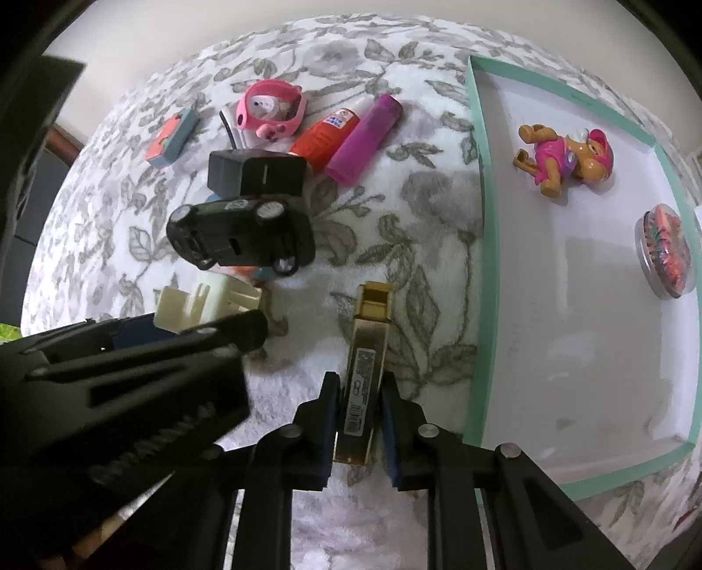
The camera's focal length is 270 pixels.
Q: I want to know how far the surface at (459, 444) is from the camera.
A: About 2.8 in.
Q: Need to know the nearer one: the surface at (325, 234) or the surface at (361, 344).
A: The surface at (361, 344).
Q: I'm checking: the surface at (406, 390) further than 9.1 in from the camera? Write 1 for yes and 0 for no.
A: 0
